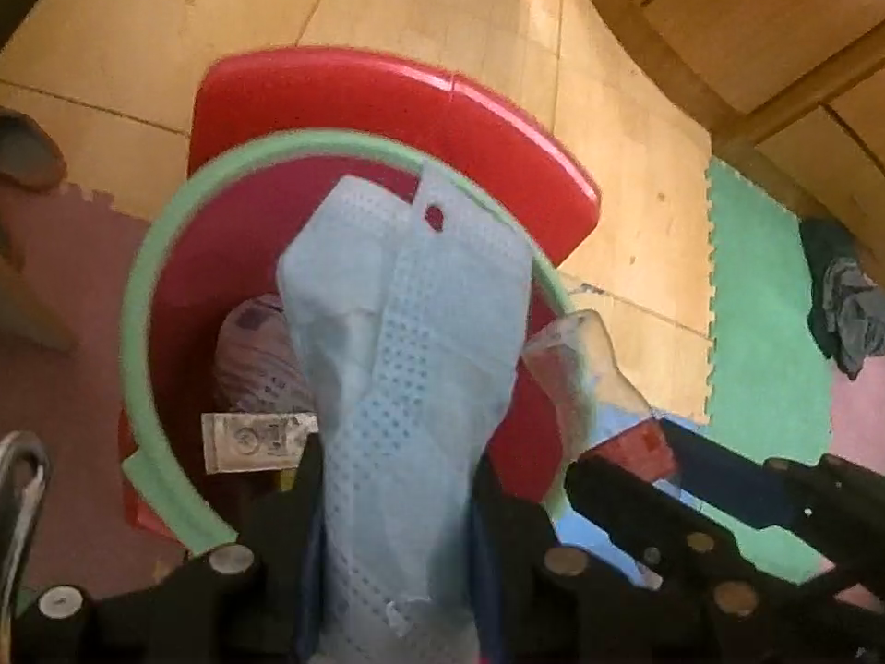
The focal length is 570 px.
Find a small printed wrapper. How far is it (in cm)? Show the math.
Location: (256, 437)
Edges: (259, 414), (259, 472)
Apparent size = 472 − 414 = 58 px
Physical size ≈ 3.6 cm
Depth = focal length × physical size ÷ apparent size = 570 × 3.6 ÷ 58 = 35.4 cm
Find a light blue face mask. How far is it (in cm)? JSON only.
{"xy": [403, 342], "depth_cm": 10.4}
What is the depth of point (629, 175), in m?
1.059
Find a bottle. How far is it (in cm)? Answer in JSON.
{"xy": [585, 359], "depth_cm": 16.3}
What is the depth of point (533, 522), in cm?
8.8
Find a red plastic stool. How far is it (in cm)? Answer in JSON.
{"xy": [460, 119], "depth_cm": 34.4}
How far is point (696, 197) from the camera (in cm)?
112.2
